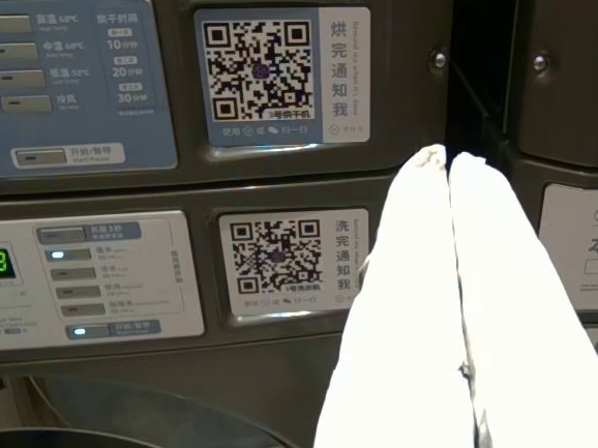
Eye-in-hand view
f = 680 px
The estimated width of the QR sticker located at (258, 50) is 63 millimeters.
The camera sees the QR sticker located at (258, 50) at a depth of 398 millimeters.
